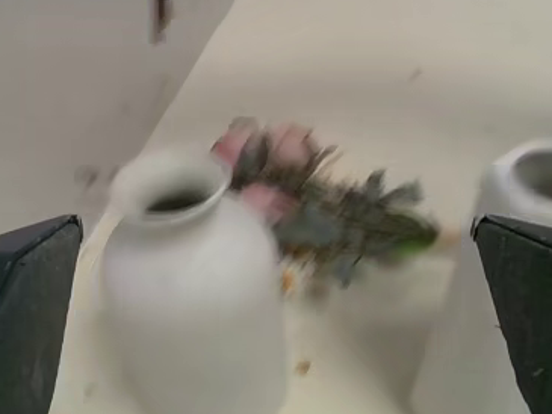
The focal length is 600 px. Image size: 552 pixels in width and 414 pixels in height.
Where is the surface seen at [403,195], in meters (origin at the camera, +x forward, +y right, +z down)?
(0.402, 0.083, -0.008)

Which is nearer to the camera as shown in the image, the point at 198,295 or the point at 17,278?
the point at 17,278

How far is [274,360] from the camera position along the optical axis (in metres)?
0.27

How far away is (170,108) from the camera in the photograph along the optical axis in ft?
1.77

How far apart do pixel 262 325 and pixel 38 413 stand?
17.9cm

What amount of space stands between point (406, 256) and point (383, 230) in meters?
0.03

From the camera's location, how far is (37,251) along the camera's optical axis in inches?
3.08

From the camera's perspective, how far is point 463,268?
0.706 feet

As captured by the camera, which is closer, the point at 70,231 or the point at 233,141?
the point at 70,231

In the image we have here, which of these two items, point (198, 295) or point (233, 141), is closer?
point (198, 295)

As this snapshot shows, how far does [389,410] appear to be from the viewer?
292 mm

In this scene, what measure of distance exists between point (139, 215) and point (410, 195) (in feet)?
0.75

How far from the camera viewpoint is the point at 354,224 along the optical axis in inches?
13.78

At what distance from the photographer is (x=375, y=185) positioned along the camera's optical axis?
15.67 inches

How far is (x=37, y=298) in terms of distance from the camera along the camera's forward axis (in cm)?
7.7

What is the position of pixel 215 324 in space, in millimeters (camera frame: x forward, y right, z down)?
(234, -24, 46)

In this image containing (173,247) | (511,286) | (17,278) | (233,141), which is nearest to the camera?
(17,278)

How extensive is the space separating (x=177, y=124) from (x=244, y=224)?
295 millimetres

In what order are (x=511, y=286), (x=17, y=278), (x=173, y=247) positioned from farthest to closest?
(x=173, y=247) > (x=511, y=286) > (x=17, y=278)

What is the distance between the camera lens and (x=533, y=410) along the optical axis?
8.9cm

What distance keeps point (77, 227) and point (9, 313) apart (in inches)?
1.13

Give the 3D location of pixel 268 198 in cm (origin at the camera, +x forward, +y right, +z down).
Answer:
(33.5, -0.4, -0.5)

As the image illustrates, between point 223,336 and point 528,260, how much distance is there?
16.6 centimetres
